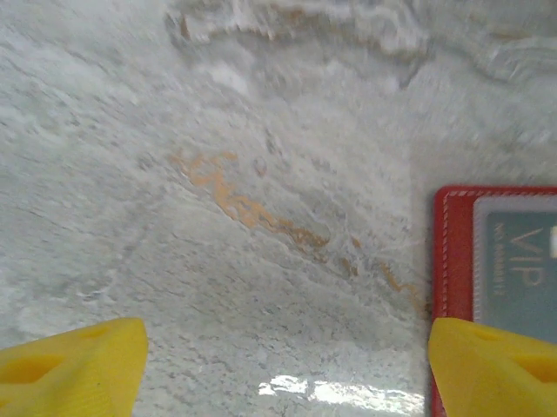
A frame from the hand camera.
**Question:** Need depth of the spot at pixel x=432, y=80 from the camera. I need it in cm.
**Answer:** Depth: 13.0 centimeters.

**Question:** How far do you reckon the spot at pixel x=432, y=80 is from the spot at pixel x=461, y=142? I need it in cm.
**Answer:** My estimate is 2.6 centimeters.

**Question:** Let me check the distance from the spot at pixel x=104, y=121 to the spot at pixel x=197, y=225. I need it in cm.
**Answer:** They're about 6.0 centimeters apart.

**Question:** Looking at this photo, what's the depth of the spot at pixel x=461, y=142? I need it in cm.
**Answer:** Around 12.8 centimeters.

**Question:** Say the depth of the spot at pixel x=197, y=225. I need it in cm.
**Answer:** The camera is 13.7 centimeters from the spot at pixel x=197, y=225.

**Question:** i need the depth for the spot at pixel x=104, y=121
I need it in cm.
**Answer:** It's 14.1 centimeters away.

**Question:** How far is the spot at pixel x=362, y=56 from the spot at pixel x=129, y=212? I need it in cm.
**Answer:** Best guess: 11.2 centimeters.

